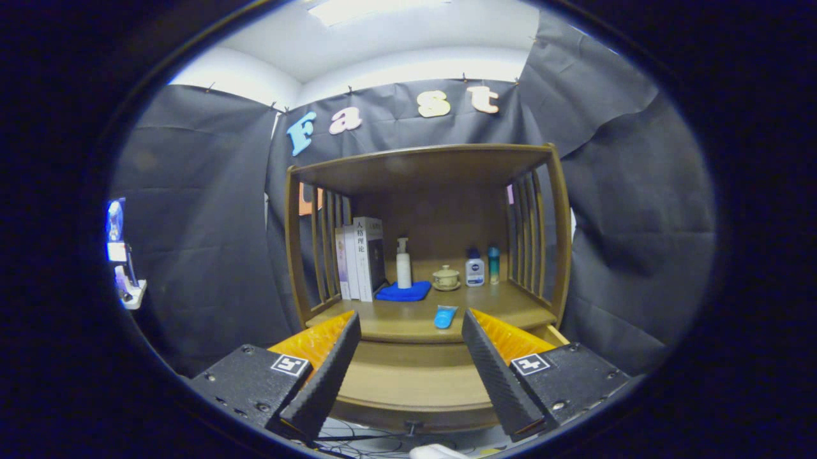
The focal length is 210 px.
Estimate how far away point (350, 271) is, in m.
0.554
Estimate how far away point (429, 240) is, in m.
0.696
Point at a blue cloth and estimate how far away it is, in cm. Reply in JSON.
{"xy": [390, 294], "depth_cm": 56.5}
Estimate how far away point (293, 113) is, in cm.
105.0
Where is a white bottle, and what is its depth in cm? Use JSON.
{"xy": [475, 265], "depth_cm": 63.8}
